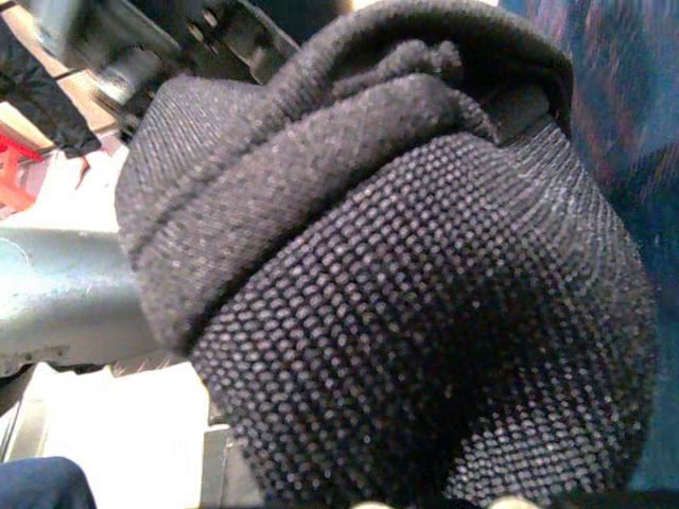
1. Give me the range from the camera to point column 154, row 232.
2.9 inches.
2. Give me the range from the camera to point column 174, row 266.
2.8 inches.
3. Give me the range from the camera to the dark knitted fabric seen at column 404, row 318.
3.1 inches.
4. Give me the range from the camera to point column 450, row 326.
3.0 inches.
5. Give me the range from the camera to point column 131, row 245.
2.9 inches.
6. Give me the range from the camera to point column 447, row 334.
3.0 inches.
